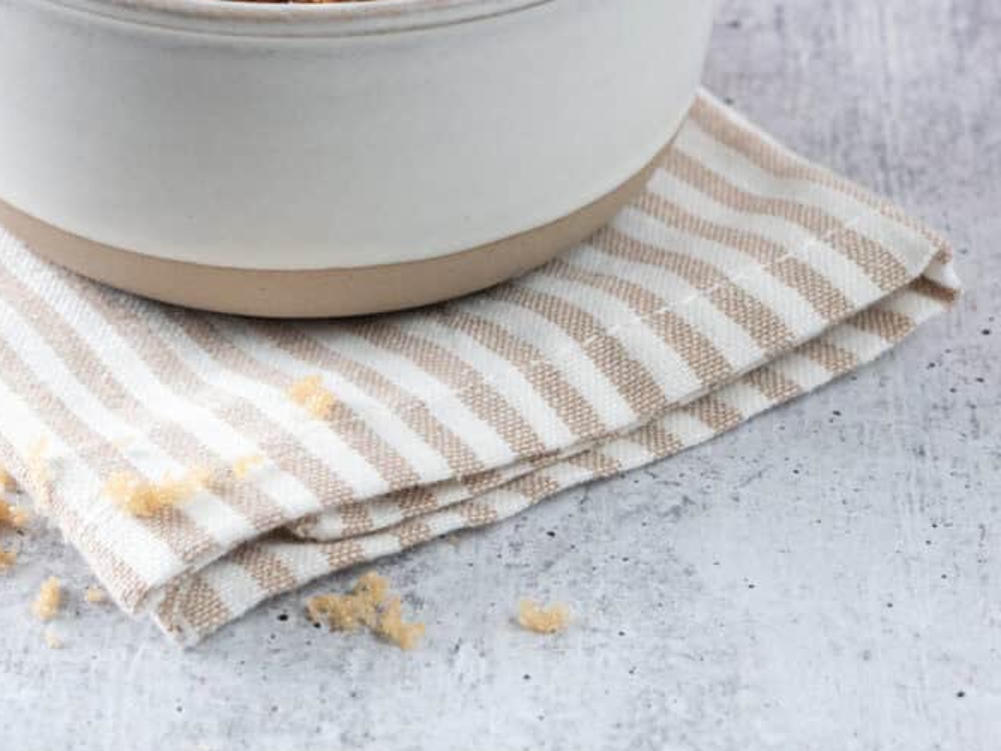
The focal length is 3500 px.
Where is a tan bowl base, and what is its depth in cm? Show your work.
Pixel: (309, 281)
Edges: (11, 232), (637, 193)
Apparent size = sqrt((637 - 11)**2 + (232 - 193)**2) = 627 px
True size ~ 8.1 cm
Distance from the camera = focal length * true size / apparent size = 3500 * 8.1 / 627 = 45.2 cm
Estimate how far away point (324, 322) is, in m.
0.46
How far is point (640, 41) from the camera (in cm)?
44.6
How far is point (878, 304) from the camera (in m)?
0.47
